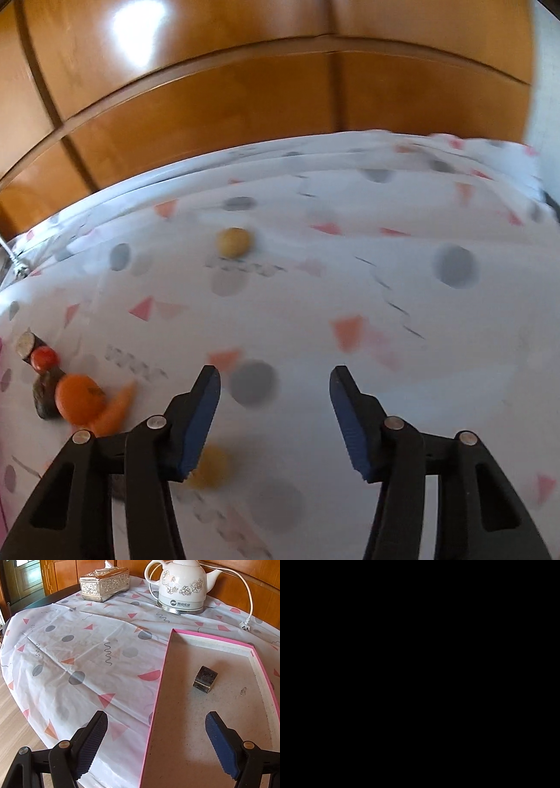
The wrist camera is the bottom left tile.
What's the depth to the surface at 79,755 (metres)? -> About 0.069 meters.
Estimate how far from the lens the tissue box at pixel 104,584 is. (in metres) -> About 0.450 meters.
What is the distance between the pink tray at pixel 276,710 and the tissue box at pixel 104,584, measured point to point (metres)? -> About 0.563 meters.
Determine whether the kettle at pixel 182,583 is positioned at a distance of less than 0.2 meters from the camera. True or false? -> False.
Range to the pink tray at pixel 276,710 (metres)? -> About 0.160 meters.
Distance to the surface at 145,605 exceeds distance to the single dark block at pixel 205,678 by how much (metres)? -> About 0.249 meters.
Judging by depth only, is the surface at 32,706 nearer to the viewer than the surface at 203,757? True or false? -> False.
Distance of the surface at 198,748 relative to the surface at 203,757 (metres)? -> About 0.013 meters.
